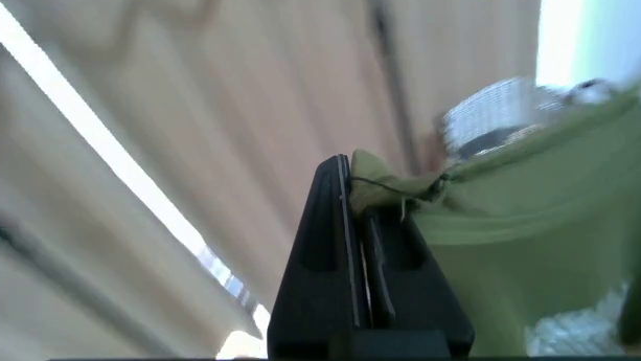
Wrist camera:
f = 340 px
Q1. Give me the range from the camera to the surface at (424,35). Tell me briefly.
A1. The camera sees the surface at (424,35) at a depth of 95.4 cm.

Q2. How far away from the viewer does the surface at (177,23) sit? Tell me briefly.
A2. The depth of the surface at (177,23) is 67.4 cm.

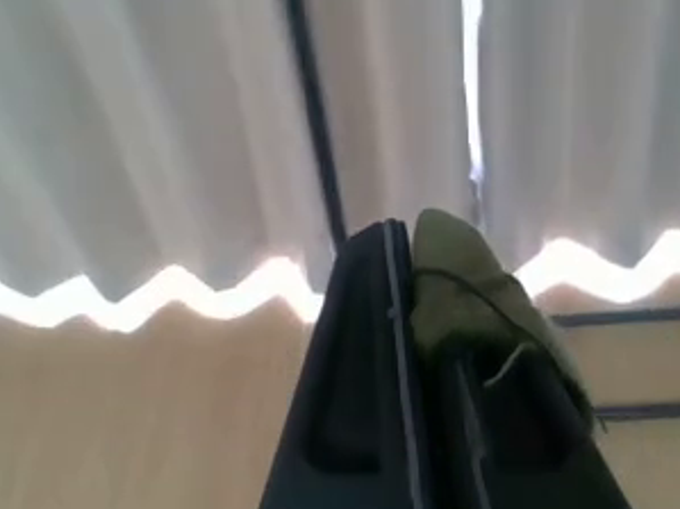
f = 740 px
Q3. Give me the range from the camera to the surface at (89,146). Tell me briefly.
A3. The camera sees the surface at (89,146) at a depth of 108.2 cm.

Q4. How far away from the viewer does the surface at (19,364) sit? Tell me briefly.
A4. The depth of the surface at (19,364) is 122.7 cm.

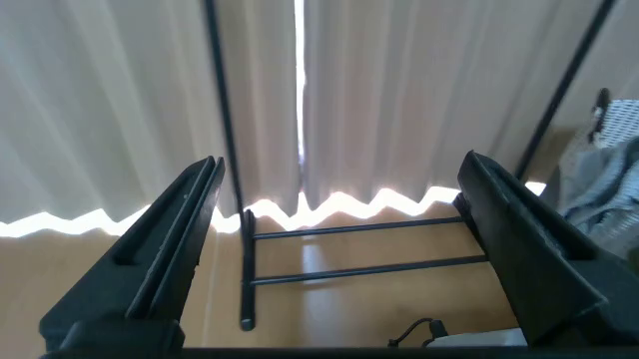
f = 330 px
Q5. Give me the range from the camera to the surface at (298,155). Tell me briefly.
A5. The camera sees the surface at (298,155) at a depth of 95.9 cm.

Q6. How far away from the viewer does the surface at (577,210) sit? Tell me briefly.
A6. The depth of the surface at (577,210) is 60.2 cm.

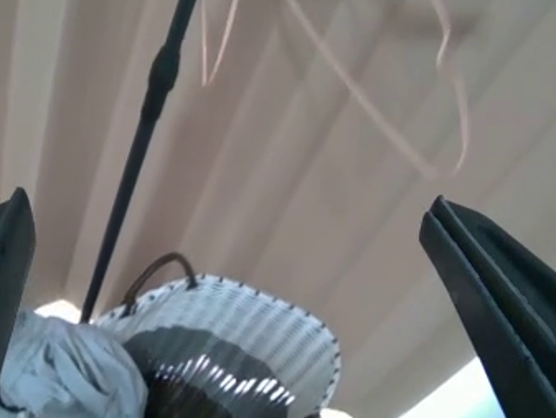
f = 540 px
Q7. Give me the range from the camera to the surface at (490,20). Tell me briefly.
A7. The camera sees the surface at (490,20) at a depth of 78.1 cm.

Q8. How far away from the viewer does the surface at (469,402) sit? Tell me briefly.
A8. The depth of the surface at (469,402) is 118.8 cm.

